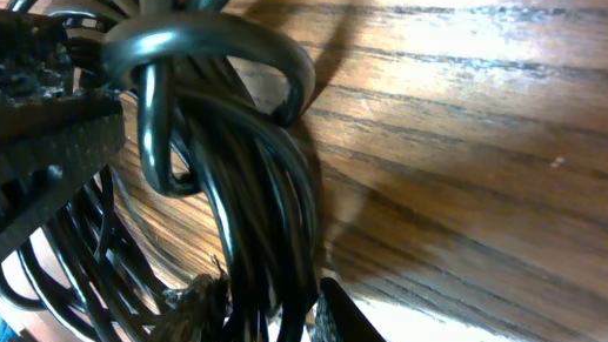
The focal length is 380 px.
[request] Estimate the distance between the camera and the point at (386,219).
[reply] Approx. 85 millimetres.
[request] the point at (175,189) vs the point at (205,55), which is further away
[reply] The point at (175,189).
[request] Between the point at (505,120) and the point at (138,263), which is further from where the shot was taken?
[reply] The point at (138,263).
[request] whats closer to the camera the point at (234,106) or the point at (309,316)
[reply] The point at (234,106).
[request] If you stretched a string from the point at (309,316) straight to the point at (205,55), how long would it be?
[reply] Approx. 80 millimetres.
